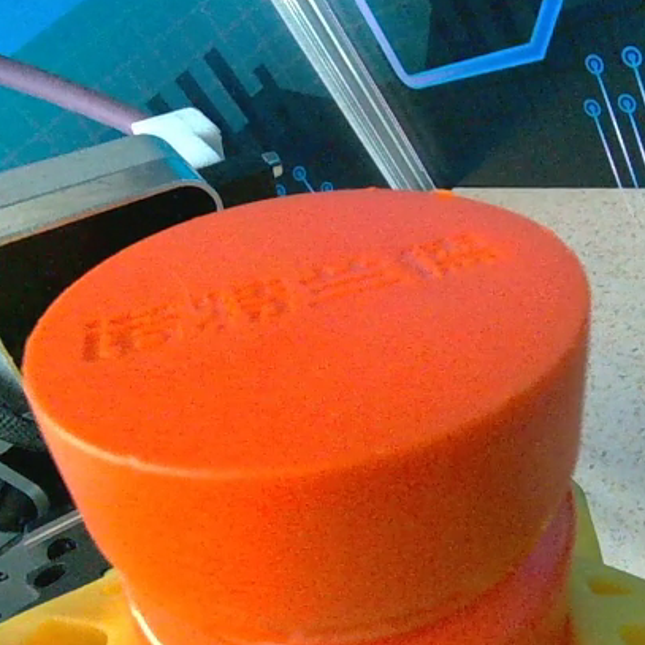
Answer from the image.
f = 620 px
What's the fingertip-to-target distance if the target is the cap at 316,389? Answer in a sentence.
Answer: The straight-line distance between the gripper tips and the cap at 316,389 is 5.5 cm.
